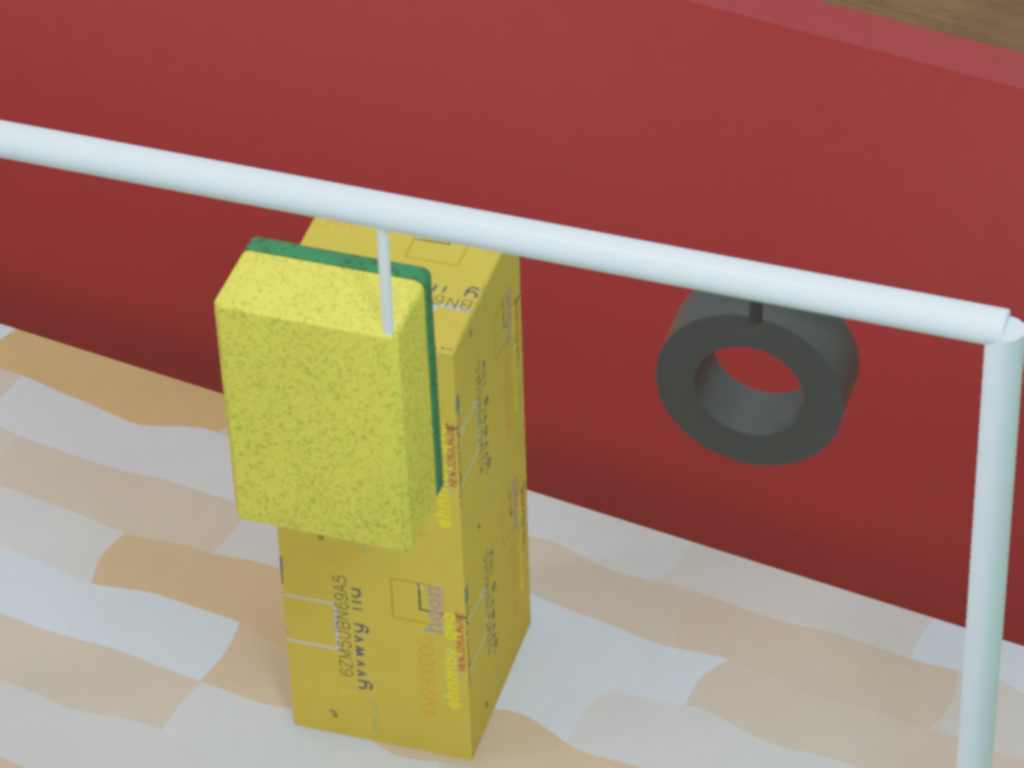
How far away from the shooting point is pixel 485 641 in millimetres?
1399

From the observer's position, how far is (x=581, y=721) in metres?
1.43

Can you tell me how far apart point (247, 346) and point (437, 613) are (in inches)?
8.78

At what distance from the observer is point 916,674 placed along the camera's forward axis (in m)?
1.44

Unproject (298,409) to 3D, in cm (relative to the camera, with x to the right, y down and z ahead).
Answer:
(-6.3, 0.8, 118.0)

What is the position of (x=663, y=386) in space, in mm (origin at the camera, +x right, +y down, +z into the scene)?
(43, 1, 1129)

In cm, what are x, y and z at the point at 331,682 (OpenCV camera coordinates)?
(-6.4, 10.6, 140.6)

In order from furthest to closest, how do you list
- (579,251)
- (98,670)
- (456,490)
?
(98,670) → (456,490) → (579,251)

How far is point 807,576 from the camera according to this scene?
63.46 inches

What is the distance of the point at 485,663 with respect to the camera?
1404 millimetres

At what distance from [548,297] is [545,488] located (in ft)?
0.34

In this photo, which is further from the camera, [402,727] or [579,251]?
[402,727]

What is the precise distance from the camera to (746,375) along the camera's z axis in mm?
1559

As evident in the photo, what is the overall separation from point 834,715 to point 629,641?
0.271 feet

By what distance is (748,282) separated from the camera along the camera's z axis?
1.09 meters

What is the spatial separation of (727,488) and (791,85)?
210mm

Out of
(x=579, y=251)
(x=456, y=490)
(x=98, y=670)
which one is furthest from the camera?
(x=98, y=670)

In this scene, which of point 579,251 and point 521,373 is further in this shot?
point 521,373

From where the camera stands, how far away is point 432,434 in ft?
3.95

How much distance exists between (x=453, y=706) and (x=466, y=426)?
0.12 meters

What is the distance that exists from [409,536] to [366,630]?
0.19m

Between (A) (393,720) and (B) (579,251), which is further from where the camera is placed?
(A) (393,720)

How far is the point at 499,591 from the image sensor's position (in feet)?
4.61
